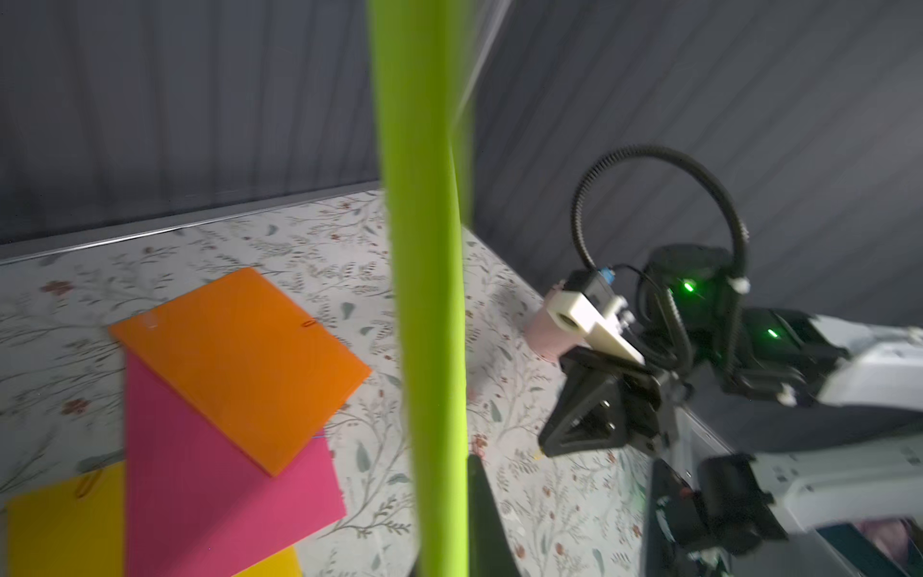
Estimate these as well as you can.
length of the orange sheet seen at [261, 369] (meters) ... 0.21
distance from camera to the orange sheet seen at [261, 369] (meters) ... 0.36
